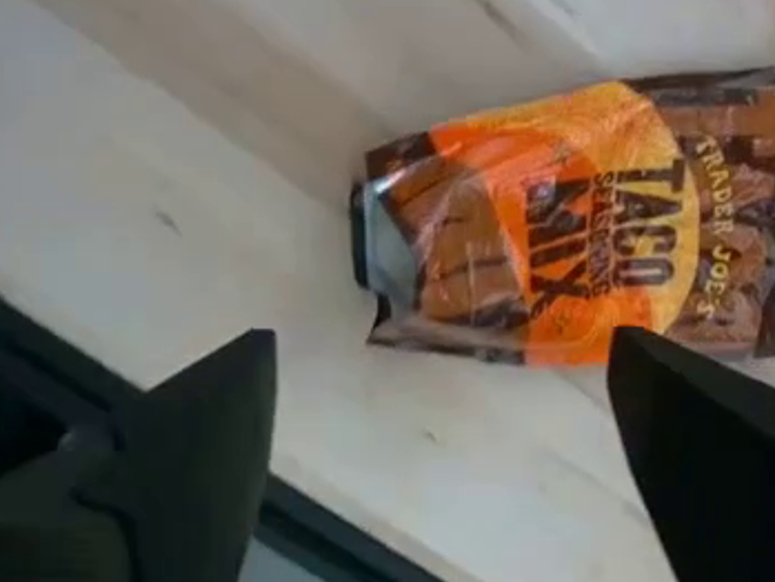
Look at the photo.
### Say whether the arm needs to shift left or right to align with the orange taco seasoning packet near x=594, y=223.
Right.

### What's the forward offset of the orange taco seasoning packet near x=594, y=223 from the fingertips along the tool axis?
80mm.

